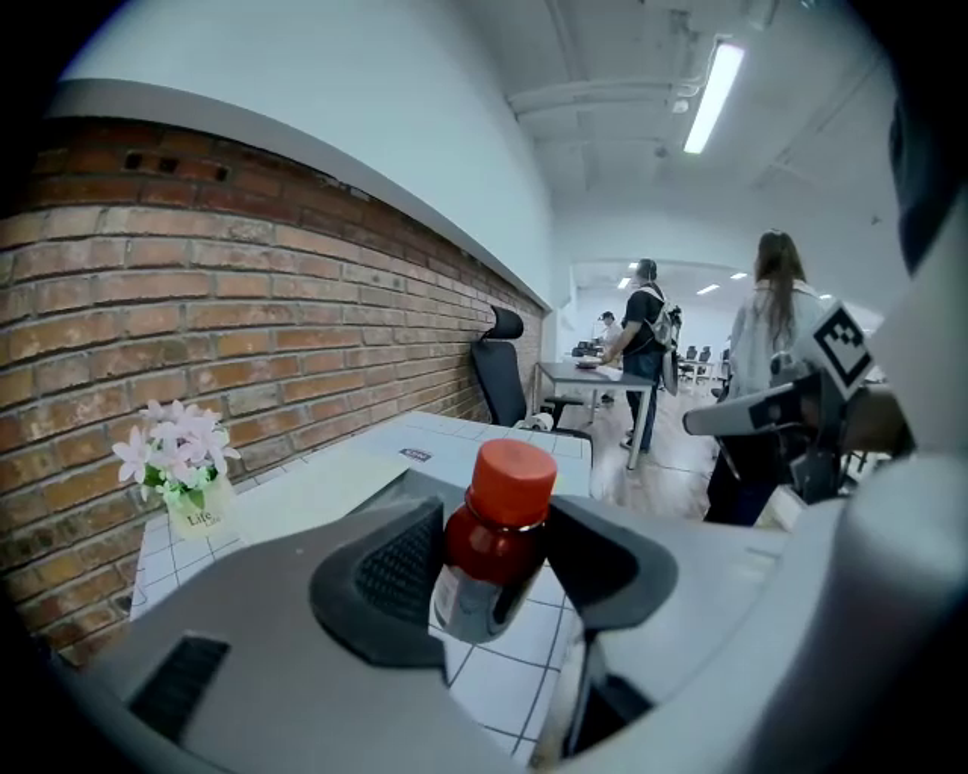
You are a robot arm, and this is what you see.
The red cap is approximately 1.3 inches in width.
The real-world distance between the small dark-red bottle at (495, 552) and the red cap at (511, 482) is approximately 1.4 inches.
